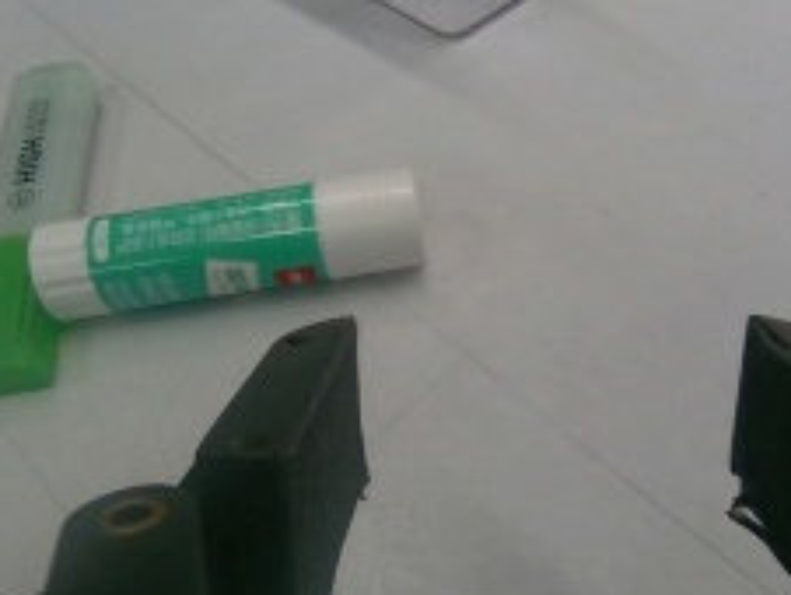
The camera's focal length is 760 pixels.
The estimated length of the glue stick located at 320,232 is 0.09 m.
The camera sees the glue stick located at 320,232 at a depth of 0.19 m.
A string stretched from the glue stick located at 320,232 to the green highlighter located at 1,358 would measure 0.08 m.
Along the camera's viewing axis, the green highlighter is 0.18 m out.
